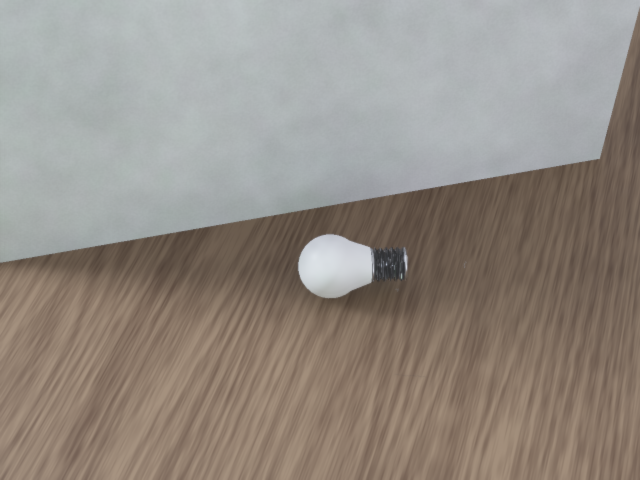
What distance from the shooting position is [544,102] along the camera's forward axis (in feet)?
1.40

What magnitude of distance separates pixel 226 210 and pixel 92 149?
0.06 meters

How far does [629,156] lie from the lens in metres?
0.46

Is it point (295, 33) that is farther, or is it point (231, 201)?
point (231, 201)

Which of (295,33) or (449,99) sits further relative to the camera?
(449,99)

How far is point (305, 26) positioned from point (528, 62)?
85 millimetres

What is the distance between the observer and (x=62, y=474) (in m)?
0.36

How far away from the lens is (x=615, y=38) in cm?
41.4

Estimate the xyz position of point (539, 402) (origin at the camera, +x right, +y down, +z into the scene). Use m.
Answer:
(0.069, 0.051, 0.378)

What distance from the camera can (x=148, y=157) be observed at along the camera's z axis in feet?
1.30

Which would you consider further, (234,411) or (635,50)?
(635,50)

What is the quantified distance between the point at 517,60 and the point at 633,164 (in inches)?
3.01

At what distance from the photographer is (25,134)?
377mm

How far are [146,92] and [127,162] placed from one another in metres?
0.03

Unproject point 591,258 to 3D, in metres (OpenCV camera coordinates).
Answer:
(0.095, 0.007, 0.421)

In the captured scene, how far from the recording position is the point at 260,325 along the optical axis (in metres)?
0.40

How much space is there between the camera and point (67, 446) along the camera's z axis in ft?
1.19
